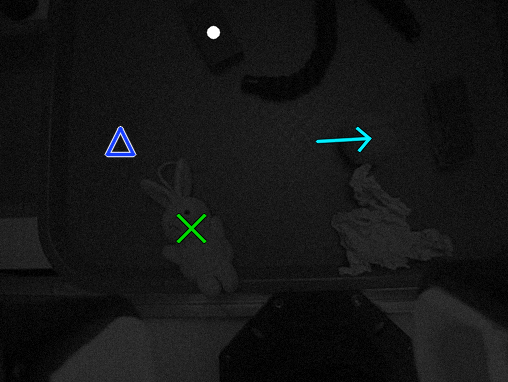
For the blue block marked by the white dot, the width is 3 centimeters.
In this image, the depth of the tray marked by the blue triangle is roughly 29 centimeters.
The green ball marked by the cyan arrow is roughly 4 centimeters across.
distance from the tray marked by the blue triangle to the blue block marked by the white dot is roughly 11 centimeters
